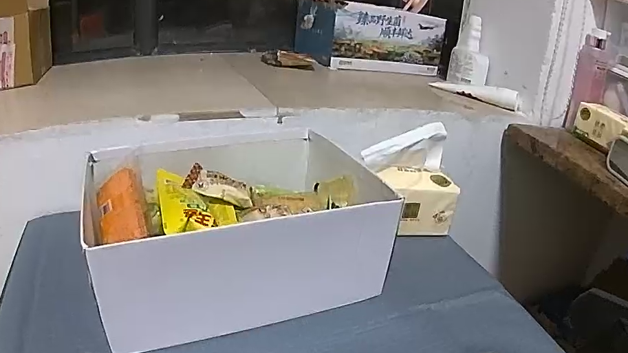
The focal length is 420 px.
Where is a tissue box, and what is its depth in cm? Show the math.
Location: (428, 191)
Opposite edges: (418, 168), (418, 234)
Size in pixels = 234 − 168 = 66 px
Physical size ≈ 8.9 cm
Depth = focal length × physical size / size in pixels = 420 × 8.9 / 66 = 56.6 cm
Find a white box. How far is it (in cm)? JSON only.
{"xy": [199, 285], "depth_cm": 33.8}
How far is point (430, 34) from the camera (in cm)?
89.9
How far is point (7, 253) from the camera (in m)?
0.536
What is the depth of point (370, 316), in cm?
42.1
